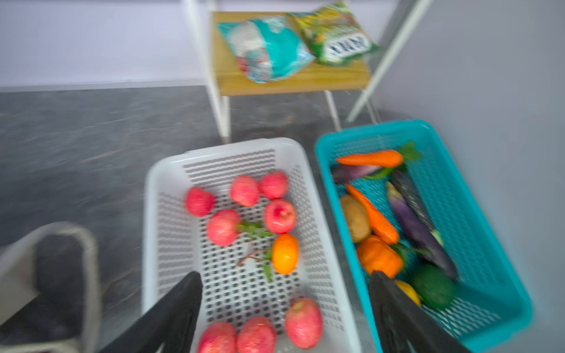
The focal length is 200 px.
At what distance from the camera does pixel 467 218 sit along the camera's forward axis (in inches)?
14.24

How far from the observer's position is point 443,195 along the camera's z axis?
398mm

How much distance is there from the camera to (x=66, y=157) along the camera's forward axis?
0.43 m

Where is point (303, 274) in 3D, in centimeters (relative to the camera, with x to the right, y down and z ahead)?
(3.5, 18.5, 37.4)

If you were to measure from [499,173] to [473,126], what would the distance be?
0.09 m

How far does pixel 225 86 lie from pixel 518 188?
0.48 meters

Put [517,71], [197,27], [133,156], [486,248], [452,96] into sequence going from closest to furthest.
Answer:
1. [197,27]
2. [517,71]
3. [486,248]
4. [452,96]
5. [133,156]

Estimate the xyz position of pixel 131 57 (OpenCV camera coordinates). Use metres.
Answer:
(-0.373, -0.255, 0.479)

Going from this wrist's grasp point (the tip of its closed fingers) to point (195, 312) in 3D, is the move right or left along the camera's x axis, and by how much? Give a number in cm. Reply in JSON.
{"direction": "left", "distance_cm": 3.9}

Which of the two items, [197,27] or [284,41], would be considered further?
[284,41]

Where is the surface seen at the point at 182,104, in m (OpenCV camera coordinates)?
(-0.263, -0.156, 0.508)

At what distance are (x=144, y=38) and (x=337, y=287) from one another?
0.61 m

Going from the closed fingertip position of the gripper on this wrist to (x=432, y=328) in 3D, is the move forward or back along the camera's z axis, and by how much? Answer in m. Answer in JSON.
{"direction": "back", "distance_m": 0.032}

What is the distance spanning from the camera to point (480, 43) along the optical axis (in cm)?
32.8

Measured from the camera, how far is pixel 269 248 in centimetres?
38.3

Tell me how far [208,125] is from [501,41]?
561 mm

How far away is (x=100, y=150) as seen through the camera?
1.452 ft

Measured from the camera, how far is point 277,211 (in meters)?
0.36

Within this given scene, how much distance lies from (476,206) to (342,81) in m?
0.32

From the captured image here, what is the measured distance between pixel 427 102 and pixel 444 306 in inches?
14.59

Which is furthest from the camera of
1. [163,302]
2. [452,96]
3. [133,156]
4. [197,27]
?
[133,156]

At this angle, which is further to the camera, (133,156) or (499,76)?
(133,156)

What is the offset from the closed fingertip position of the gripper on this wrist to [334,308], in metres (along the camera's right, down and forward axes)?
(0.073, 0.137, 0.194)

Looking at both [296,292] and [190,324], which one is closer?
[190,324]

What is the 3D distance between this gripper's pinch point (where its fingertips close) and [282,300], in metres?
0.31

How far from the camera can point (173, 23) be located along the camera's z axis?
434 millimetres

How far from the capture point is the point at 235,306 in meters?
0.35
